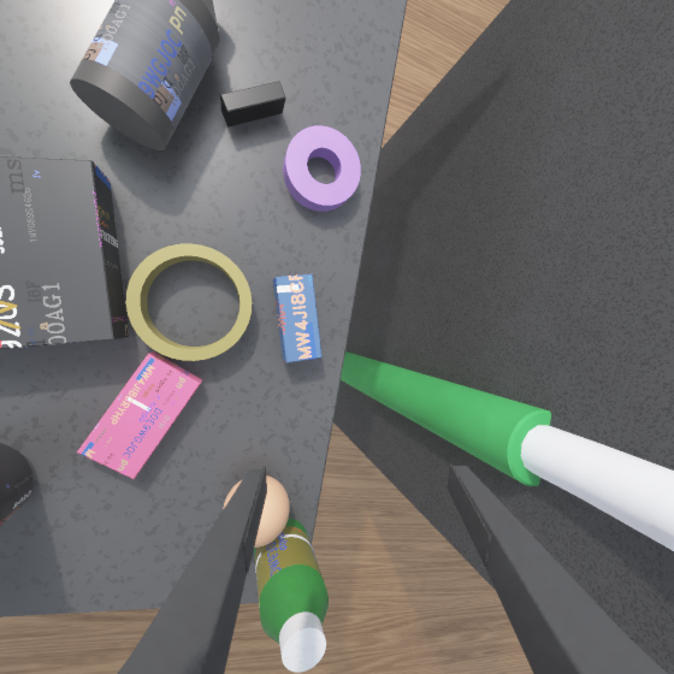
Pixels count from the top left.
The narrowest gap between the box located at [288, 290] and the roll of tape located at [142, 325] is 2.3 cm.
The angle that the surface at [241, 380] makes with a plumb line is 90 degrees.
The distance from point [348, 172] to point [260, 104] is 9.1 cm.
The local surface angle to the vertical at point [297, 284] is 90 degrees.
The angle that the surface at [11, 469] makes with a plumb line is 0 degrees.
